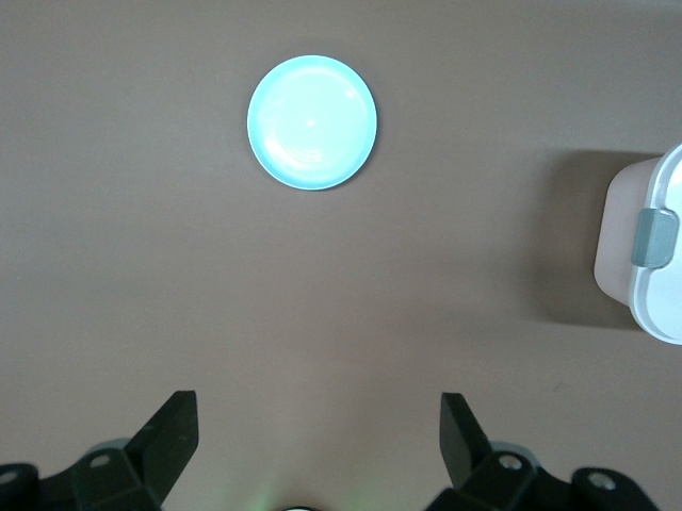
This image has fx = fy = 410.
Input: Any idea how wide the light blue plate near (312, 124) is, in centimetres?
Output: 18.7 cm
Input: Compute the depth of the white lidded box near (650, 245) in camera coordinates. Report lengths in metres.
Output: 0.447 m
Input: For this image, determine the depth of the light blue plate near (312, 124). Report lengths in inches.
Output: 23.4 in
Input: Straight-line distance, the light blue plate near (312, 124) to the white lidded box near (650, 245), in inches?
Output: 17.5 in
